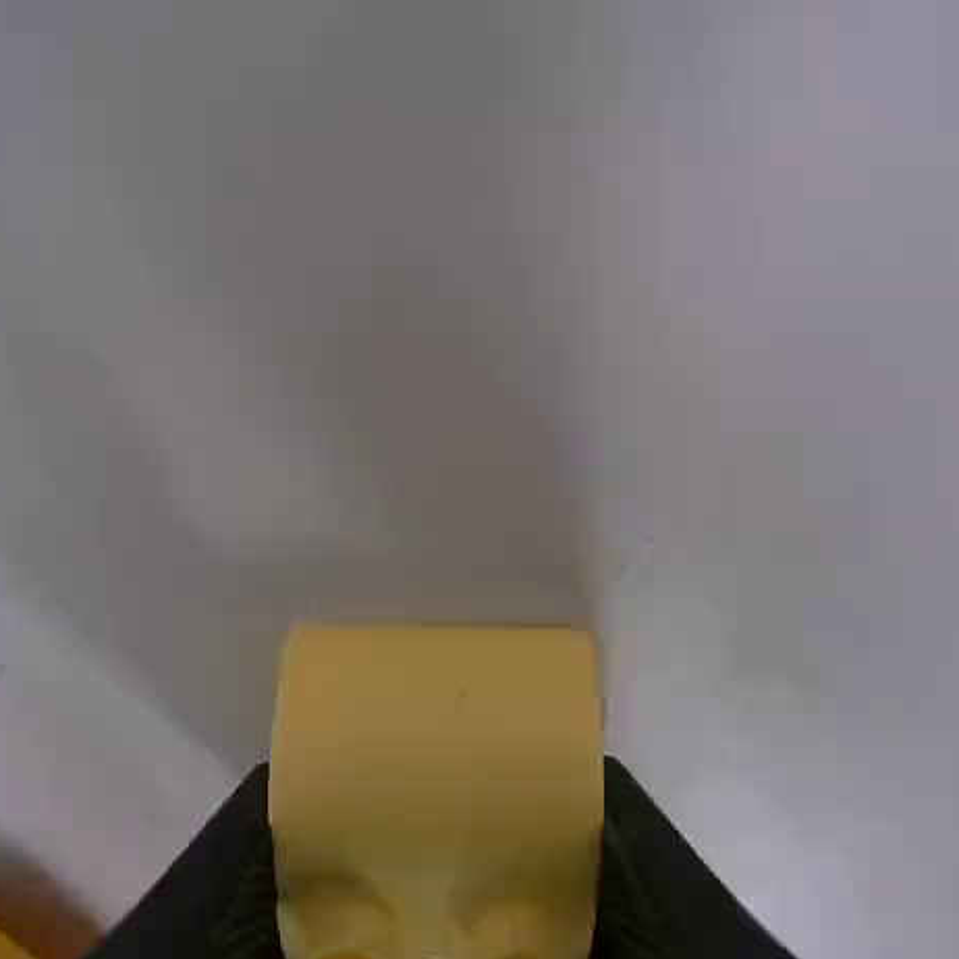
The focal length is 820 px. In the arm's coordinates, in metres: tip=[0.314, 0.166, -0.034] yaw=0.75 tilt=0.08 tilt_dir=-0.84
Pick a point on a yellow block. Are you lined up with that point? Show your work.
Yellow block: at (434, 808)
Going straight down, the gripper lands at: (446, 806)
Gap right in the image ≈ -0.001 m
Gap up in the image ≈ 0.017 m
Image right, in the arm's axes = (cos(yaw), sin(yaw)) = (cos(0.75), sin(0.75)) = (0.732, 0.682)
Image up, in the arm's axes = (-sin(yaw), cos(yaw)) = (-0.682, 0.732)
Move = gap right × image right + gap up × image up = -0.001 × (0.732, 0.682) + 0.017 × (-0.682, 0.732) = (-0.012, 0.012) m
New position = tip + move = (0.314, 0.166) + (-0.012, 0.012) = (0.302, 0.178) m
Length of the move = √((-0.012)² + 0.012²) = 0.017 m
Lined up (within 0.02 m)? 0.017 < 0.02, so yes
